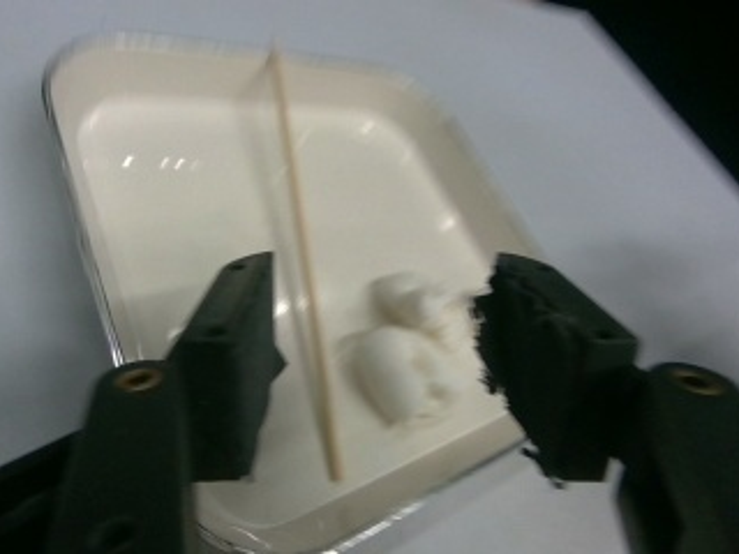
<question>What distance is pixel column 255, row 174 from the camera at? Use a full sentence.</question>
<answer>Pixel column 255, row 174 lies at roughly 6.6 inches from the camera.</answer>
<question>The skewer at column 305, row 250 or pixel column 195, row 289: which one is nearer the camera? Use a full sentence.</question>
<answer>Measured from the camera, the closer of the skewer at column 305, row 250 and pixel column 195, row 289 is pixel column 195, row 289.</answer>
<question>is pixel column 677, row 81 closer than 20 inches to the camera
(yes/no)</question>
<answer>no</answer>
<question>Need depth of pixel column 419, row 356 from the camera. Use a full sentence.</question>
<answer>The distance from the camera to pixel column 419, row 356 is 6.0 inches.</answer>
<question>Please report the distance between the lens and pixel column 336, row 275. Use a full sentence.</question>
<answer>Seen from the camera, pixel column 336, row 275 lies at a depth of 6.4 inches.</answer>
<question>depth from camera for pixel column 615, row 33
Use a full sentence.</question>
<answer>The z-distance from the camera to pixel column 615, row 33 is 25.9 inches.</answer>
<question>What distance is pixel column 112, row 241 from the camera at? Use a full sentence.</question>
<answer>From the lens, pixel column 112, row 241 is about 5.1 inches away.</answer>
